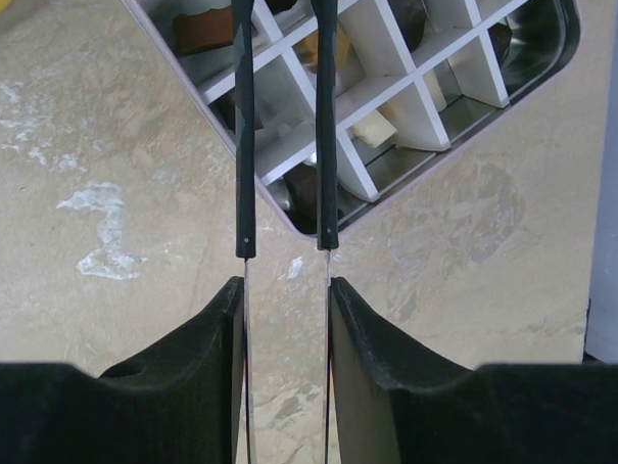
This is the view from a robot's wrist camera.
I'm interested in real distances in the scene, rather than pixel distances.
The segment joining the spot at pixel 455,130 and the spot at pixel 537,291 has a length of 0.19 m.
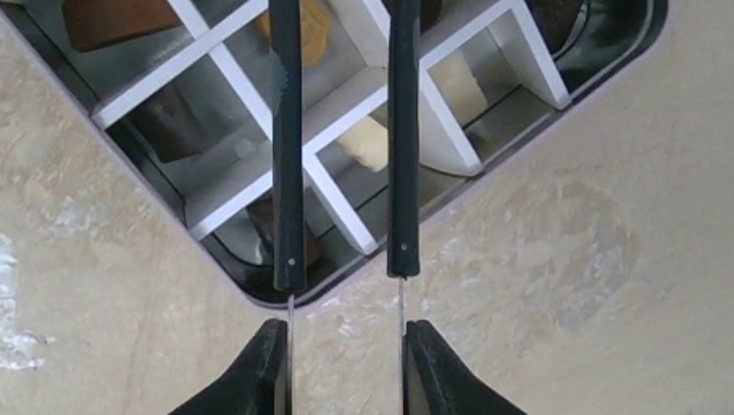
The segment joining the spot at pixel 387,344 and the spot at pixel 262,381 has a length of 0.22 m.
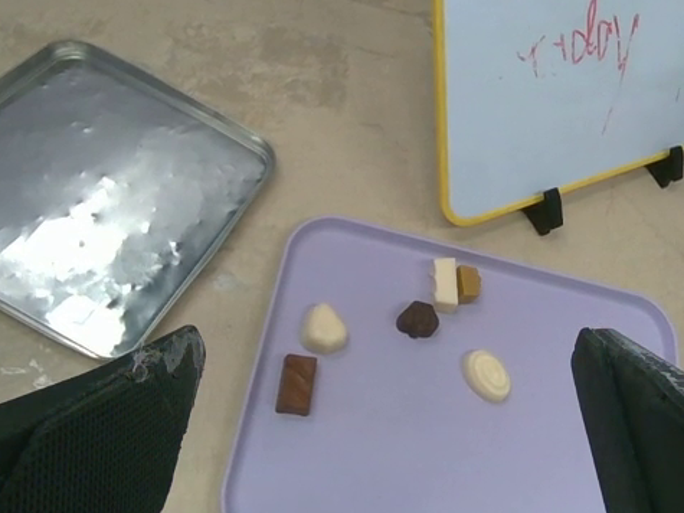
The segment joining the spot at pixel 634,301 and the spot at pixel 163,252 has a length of 0.35 m.
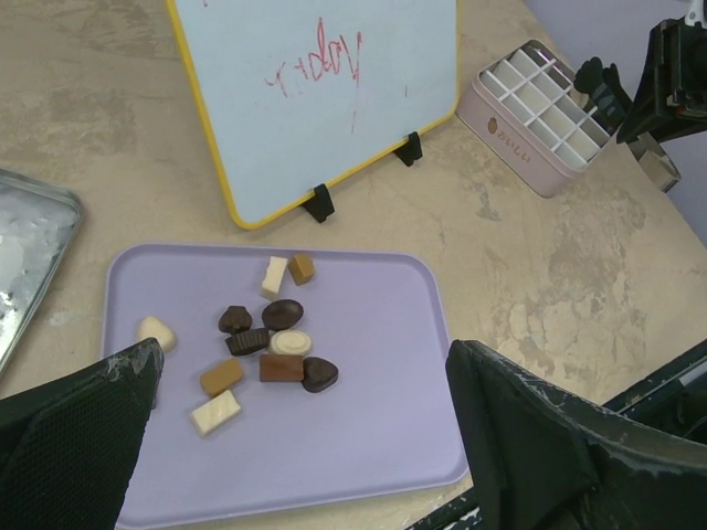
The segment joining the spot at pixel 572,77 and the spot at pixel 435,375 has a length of 0.50 m.
